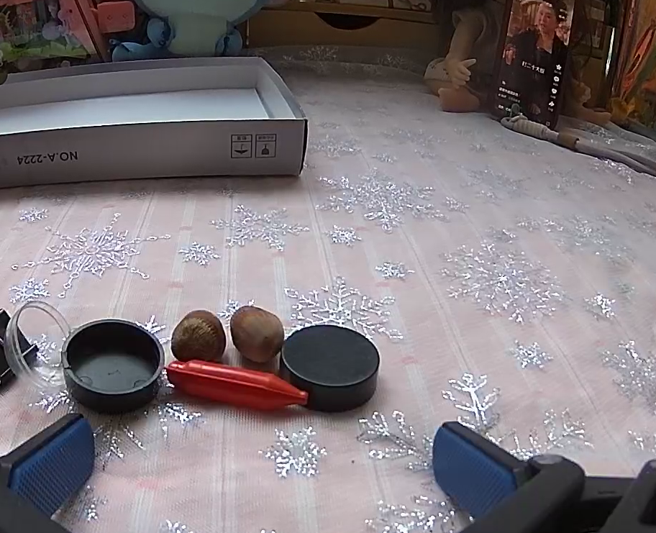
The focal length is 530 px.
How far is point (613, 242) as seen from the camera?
30.1 cm

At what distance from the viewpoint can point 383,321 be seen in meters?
0.212

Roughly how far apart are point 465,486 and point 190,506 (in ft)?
0.235

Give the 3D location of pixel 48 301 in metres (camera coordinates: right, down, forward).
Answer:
(-0.113, 0.013, 0.197)

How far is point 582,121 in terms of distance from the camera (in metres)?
0.542

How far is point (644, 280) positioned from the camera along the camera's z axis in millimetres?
264

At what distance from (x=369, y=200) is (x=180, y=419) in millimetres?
186

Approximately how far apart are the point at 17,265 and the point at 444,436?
0.195m

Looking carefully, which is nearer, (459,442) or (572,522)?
(572,522)

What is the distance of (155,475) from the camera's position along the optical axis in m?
0.137

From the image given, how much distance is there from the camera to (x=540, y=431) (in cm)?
16.5

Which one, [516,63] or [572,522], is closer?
[572,522]

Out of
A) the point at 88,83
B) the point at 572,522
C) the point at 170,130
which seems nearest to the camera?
the point at 572,522

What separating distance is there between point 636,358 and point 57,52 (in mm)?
559

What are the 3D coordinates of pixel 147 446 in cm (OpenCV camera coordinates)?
(-5.3, 5.3, 14.5)

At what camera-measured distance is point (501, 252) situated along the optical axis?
10.67 inches

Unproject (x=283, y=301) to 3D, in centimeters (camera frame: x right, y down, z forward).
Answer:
(-1.8, 1.4, 21.7)

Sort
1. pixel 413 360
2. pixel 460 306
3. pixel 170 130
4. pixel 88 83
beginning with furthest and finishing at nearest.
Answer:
pixel 88 83
pixel 170 130
pixel 460 306
pixel 413 360

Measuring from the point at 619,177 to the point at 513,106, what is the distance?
5.69 inches

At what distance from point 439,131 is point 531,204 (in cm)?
13.6

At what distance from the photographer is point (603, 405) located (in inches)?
7.02

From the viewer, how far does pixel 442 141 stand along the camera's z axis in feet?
1.371

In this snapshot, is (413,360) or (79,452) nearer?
(79,452)
